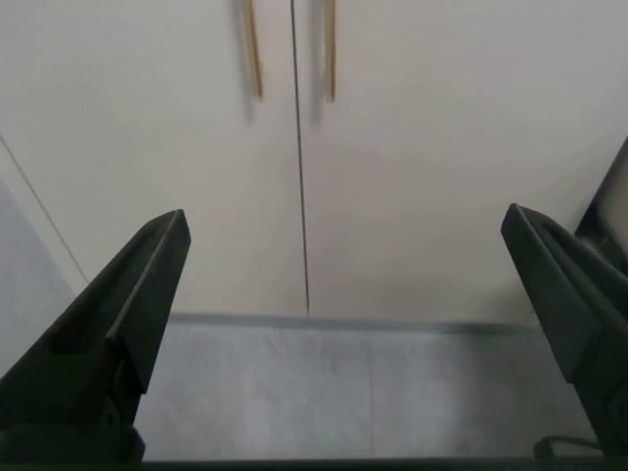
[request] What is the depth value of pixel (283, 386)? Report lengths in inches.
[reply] approximately 30.9 inches
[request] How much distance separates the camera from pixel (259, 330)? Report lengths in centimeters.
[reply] approximately 86.0 centimeters
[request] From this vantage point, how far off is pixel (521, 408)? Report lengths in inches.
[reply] approximately 29.6 inches
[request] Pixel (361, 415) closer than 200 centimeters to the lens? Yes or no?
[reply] yes
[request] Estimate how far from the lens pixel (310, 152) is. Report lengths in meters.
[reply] approximately 0.536 meters
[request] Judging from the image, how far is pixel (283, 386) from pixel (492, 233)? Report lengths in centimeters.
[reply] approximately 46.0 centimeters
